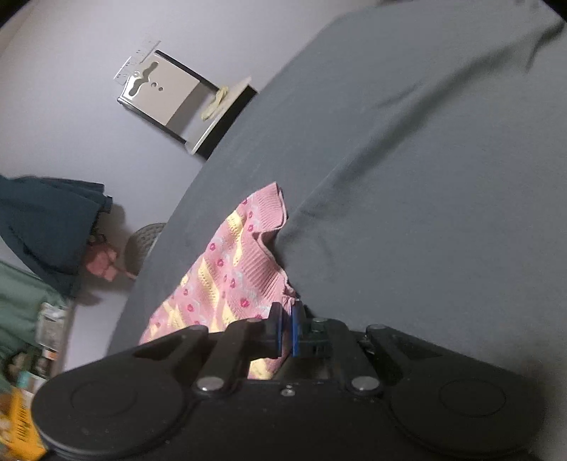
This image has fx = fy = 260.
> Which of the spot at pixel x=121, y=140 and the spot at pixel x=397, y=123 is at the front, depth-wise?
The spot at pixel x=397, y=123 is the nearer one.
> Check if the spot at pixel x=417, y=260 is closer to camera than the spot at pixel x=128, y=167.
Yes.
> How do the spot at pixel x=480, y=327 and the spot at pixel x=239, y=103 compare, which is closer to the camera?
The spot at pixel x=480, y=327 is closer to the camera.
> What's the distance to the spot at pixel x=162, y=153 from the camera position?
Around 1323 millimeters.
